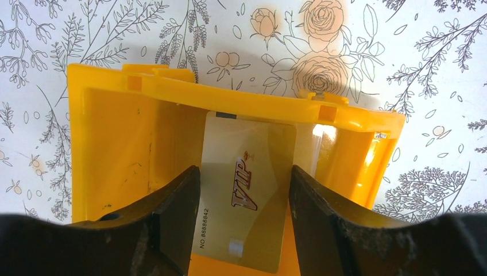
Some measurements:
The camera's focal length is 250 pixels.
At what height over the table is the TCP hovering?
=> Approximately 5.0 centimetres.
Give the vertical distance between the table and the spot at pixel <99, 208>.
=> Approximately 6.9 centimetres.
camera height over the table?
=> Approximately 18.8 centimetres.
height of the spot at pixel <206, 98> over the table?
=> Approximately 7.8 centimetres.
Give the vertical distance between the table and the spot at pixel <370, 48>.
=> Approximately 0.0 centimetres.
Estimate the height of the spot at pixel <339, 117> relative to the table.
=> Approximately 7.8 centimetres.
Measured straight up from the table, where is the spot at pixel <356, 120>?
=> Approximately 7.6 centimetres.
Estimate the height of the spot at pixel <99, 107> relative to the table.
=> Approximately 6.8 centimetres.
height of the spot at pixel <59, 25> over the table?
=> Approximately 0.0 centimetres.
